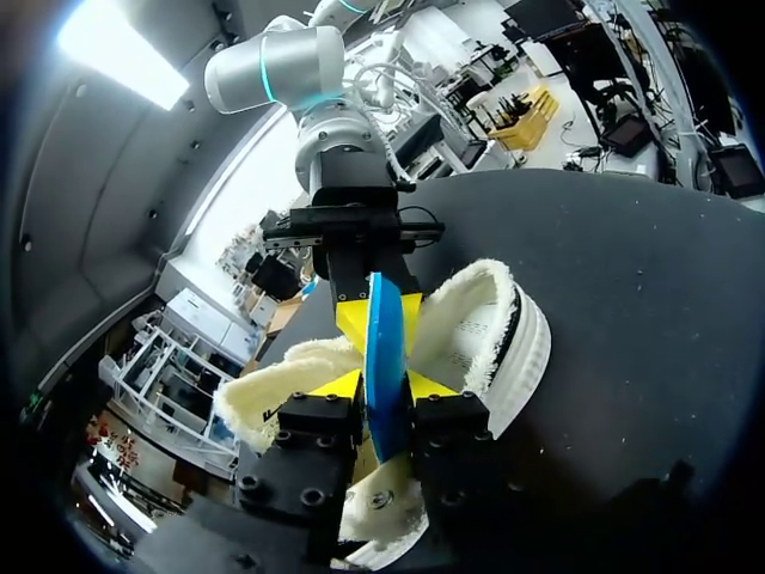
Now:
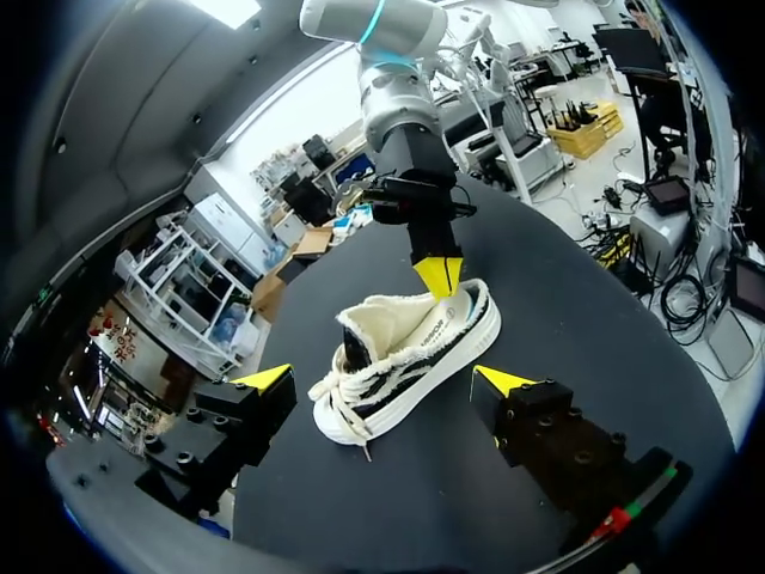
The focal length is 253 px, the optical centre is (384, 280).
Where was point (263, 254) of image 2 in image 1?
[246, 342]
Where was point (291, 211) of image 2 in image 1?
[262, 293]
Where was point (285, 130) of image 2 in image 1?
[240, 212]
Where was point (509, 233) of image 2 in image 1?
[494, 205]
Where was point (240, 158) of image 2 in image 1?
[203, 249]
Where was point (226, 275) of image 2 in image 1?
[213, 370]
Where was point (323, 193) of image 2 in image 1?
[289, 267]
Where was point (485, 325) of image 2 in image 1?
[529, 336]
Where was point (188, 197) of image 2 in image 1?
[160, 296]
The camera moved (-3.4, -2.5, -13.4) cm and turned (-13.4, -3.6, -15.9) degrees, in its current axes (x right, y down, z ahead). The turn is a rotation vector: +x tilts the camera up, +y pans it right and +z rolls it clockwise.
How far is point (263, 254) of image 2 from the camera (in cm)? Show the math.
Same point in image 1: (246, 342)
Lens distortion: too large to triangulate
Estimated depth ~ 411.9 cm
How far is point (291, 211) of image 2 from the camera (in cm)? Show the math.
Same point in image 1: (262, 293)
Lens distortion: too large to triangulate
Estimated depth ~ 382.4 cm
